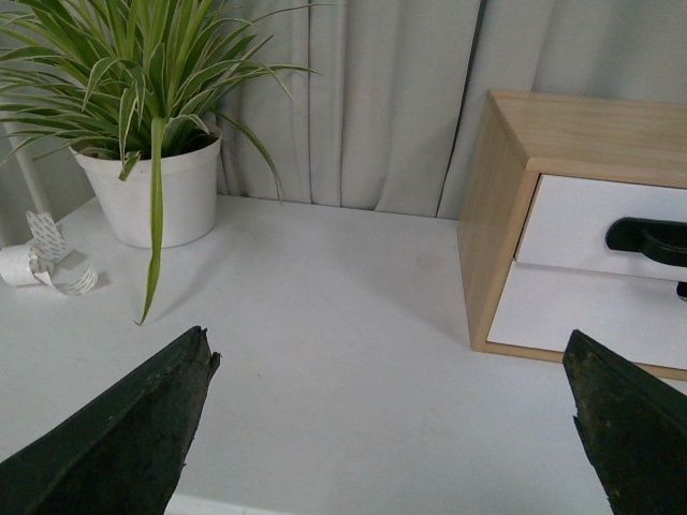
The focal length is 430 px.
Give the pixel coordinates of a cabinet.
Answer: (505, 192)
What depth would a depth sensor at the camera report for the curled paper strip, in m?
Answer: about 0.510 meters
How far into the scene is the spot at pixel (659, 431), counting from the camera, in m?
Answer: about 0.072 meters
